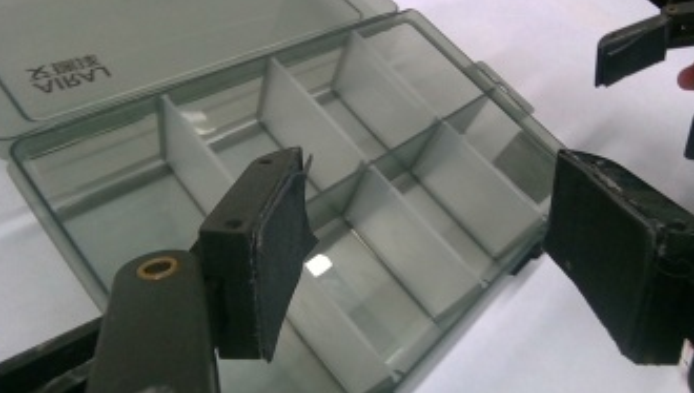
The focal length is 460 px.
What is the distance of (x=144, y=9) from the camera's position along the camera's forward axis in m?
0.245

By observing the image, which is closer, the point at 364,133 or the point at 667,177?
the point at 364,133

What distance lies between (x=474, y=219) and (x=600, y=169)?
14.7 centimetres

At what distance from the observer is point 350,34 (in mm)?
220

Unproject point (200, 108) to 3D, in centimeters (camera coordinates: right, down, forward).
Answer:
(-6.7, -4.1, 21.6)

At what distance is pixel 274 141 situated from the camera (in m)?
0.223

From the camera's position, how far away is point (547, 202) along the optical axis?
234mm

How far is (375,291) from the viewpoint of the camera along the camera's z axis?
197 mm

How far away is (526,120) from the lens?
22.8cm

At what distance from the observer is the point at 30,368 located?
66 millimetres

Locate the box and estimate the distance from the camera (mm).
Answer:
(284, 125), 211 mm

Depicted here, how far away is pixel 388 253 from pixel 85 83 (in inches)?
6.13

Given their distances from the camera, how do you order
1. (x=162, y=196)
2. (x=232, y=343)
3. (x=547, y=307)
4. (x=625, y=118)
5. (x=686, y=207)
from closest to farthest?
(x=232, y=343)
(x=162, y=196)
(x=547, y=307)
(x=686, y=207)
(x=625, y=118)

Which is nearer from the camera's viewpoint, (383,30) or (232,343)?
(232,343)

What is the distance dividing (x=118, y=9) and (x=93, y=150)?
0.300 feet

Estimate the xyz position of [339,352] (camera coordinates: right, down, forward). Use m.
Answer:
(-0.002, 0.053, 0.159)

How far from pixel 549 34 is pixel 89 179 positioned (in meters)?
0.339

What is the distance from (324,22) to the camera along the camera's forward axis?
285mm
